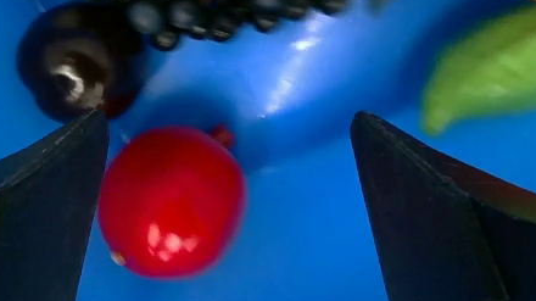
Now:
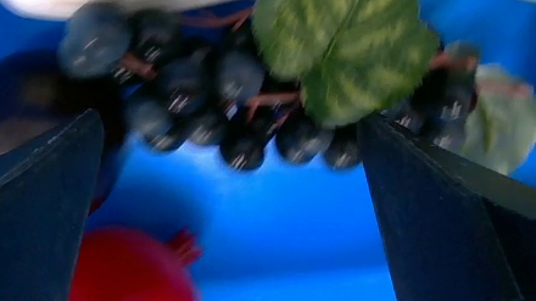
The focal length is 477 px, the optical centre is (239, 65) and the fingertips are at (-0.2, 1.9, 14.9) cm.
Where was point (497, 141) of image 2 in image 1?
out of view
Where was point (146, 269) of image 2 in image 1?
[194, 153]
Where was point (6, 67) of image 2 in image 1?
[47, 14]
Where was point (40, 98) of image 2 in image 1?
[70, 21]
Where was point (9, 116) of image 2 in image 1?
[52, 41]
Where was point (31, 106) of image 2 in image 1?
[65, 28]
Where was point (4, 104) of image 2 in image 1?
[47, 32]
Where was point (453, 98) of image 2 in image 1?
out of view
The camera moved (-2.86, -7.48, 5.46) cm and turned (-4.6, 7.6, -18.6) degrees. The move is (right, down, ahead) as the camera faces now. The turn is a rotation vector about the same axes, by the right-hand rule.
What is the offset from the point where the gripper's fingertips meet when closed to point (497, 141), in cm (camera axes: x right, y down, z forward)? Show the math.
In image 1: out of view, so can't triangulate
Estimated depth ~ 16.1 cm
Right of the camera = (x - centre x) * depth / focal length = (497 - 239) * 16.1 / 477 = 8.7 cm
Down from the camera = (y - centre y) * depth / focal length = (141 - 65) * 16.1 / 477 = 2.6 cm
Offset = (right, down, depth) - fingertips = (8.7, 2.6, 16.1) - (-0.2, 1.9, 14.9) = (8.9, 0.7, 1.2) cm
Between the fingers? no
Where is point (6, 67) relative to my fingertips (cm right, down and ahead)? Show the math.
In image 1: (47, 14)
Lens distortion: small
With the camera's turn undone = (47, 14) rotated by (4.6, -7.6, 18.6) degrees = (1, -104)
Disparity in y = -104 - 67 = -171 px
Pixels from centre = -104 - 65 = -169 px
Depth = (focal length * move down - pixels from centre * move ahead) / disparity = (477 * (-7.48) - (-169) * 5.46) / (-171) = (-3567.96 - (-922.74)) / (-171) = -2645.22 / (-171) = 15.5 cm
Right of the camera = (x - centre x) * depth / focal length = (6 - 239) * 15.5 / 477 = -7.6 cm
Down from the camera = (y - centre y) * depth / focal length = (67 - 65) * 15.5 / 477 = 0.1 cm
Offset = (right, down, depth) - fingertips = (-7.6, 0.1, 15.5) - (-0.2, 1.9, 14.9) = (-7.4, -1.8, 0.6) cm
Between the fingers? no
